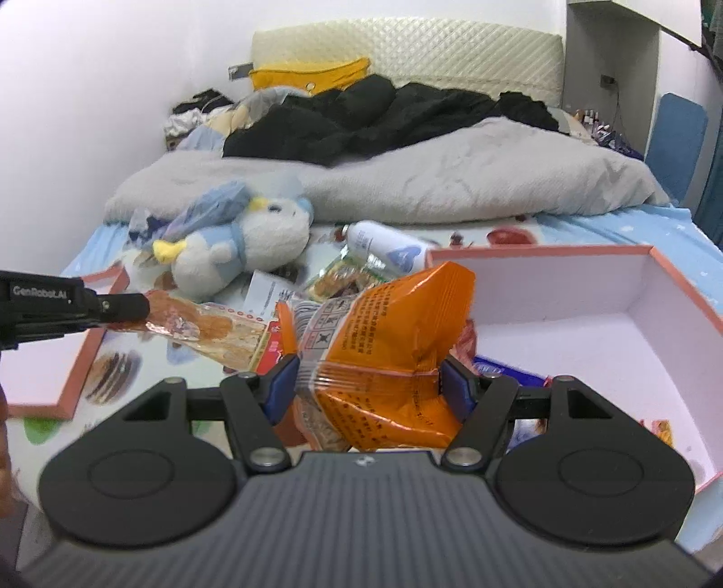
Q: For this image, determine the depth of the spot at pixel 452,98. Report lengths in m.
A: 0.779
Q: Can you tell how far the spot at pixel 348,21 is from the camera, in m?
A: 1.429
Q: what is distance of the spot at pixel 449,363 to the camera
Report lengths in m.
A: 0.118
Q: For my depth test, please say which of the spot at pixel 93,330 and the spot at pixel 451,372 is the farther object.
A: spot at pixel 93,330
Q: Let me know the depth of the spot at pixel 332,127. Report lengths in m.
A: 0.731
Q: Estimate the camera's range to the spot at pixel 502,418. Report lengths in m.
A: 0.069
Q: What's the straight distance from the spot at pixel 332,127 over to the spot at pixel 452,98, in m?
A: 0.336
